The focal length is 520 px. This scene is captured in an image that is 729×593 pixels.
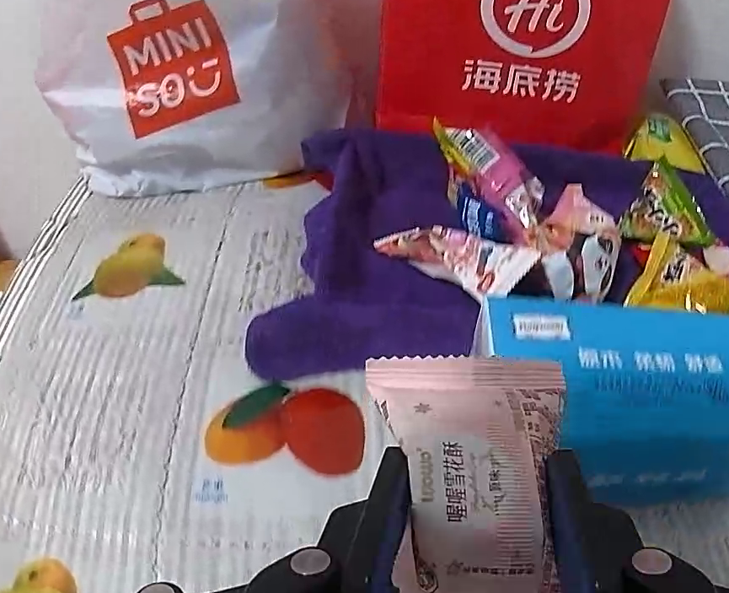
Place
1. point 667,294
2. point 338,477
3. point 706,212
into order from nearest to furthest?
point 338,477
point 667,294
point 706,212

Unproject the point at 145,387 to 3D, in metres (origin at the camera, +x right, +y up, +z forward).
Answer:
(-0.127, -0.048, 0.274)

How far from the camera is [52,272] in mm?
344

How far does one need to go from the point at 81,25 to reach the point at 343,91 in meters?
0.23

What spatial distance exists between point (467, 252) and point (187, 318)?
0.17 m

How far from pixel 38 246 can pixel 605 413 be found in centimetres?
42.4

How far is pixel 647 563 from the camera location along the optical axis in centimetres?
6.5

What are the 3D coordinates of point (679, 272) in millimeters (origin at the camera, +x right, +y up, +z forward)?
(194, 17, 280)

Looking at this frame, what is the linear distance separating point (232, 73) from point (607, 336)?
30.1 cm

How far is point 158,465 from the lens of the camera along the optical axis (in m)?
0.24

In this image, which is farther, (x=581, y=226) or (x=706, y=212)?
(x=706, y=212)

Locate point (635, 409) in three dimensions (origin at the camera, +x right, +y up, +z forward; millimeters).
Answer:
(112, -47, 192)

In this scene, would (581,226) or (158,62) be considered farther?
(158,62)

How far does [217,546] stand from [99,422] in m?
0.10

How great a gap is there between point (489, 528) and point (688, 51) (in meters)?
0.56

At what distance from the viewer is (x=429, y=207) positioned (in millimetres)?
392

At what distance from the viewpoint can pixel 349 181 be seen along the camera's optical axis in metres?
0.36

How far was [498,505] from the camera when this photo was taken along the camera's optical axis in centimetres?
10.2

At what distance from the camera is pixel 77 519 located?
21.5 centimetres

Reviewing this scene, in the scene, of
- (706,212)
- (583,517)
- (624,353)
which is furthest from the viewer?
(706,212)

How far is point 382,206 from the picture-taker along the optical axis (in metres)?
0.39

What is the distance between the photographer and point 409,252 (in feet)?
1.09

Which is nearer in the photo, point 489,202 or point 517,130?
point 489,202
